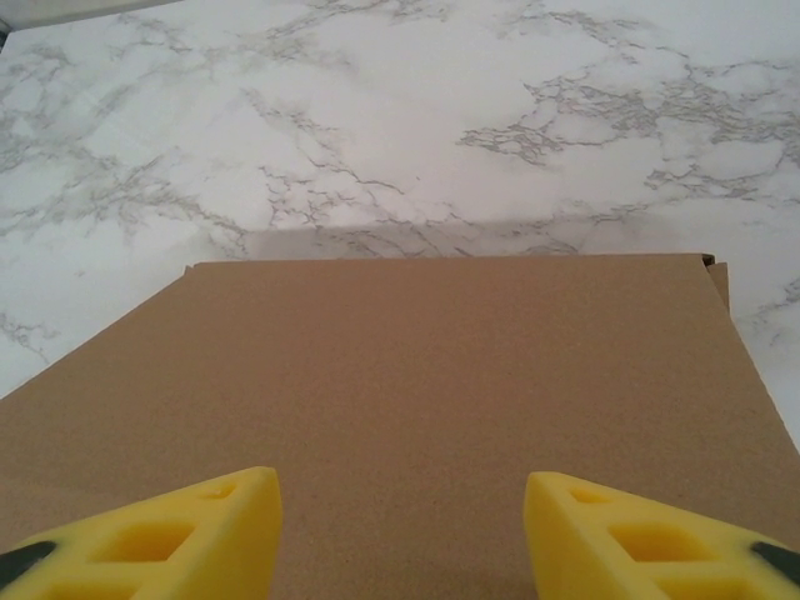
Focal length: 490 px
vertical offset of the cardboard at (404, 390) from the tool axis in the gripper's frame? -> 3.3 centimeters down
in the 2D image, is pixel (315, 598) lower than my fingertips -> Yep
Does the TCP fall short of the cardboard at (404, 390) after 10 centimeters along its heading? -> Nope
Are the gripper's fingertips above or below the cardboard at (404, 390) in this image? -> Below
